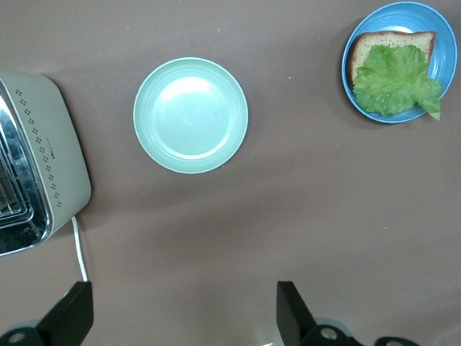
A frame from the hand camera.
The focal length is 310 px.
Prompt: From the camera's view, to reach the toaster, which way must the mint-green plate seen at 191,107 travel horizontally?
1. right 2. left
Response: 2.

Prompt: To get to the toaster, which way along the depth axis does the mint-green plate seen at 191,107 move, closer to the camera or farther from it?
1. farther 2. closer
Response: 2.

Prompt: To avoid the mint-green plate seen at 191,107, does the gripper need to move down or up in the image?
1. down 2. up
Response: 1.

